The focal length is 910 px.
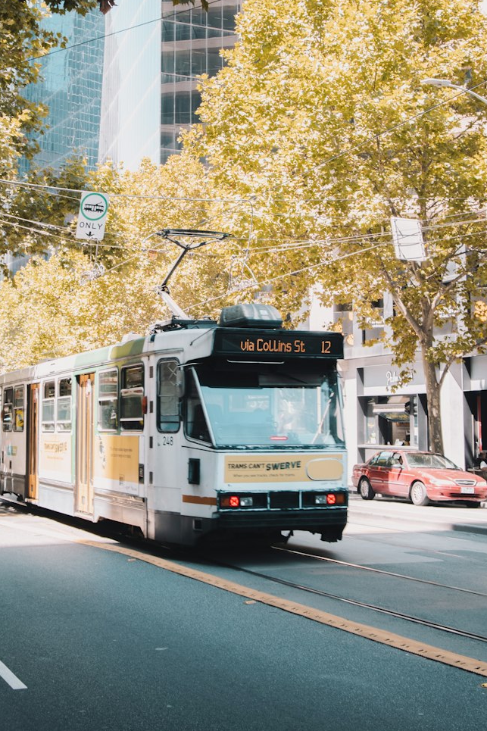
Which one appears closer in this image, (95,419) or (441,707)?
(441,707)

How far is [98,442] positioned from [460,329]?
1939 centimetres

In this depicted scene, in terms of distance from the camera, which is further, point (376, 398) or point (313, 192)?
point (376, 398)

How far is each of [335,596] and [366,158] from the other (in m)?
18.7

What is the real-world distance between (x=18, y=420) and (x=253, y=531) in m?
9.84

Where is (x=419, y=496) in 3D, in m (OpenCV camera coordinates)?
(4.55, 3.40, 23.81)

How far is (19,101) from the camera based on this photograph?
67.6 ft

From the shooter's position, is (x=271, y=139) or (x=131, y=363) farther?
(x=271, y=139)

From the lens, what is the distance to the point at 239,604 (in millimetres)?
8934

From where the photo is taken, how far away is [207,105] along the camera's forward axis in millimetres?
30313

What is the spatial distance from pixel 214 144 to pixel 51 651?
946 inches

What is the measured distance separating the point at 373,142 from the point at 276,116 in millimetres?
3328

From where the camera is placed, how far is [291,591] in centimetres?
967

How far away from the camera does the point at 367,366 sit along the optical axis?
37.1 meters

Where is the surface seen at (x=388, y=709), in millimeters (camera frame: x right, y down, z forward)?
(889, 2104, 5583)

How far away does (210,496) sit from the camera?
11.2 m

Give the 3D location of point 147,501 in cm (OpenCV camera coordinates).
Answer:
(-134, 189, 1261)

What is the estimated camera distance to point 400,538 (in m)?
15.2

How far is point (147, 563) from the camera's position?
11.8m

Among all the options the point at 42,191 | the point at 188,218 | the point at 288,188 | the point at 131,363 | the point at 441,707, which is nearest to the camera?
the point at 441,707

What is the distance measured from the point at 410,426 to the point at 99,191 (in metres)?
16.6

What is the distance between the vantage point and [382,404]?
121ft

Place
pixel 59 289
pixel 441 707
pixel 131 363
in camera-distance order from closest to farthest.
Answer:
pixel 441 707 → pixel 131 363 → pixel 59 289
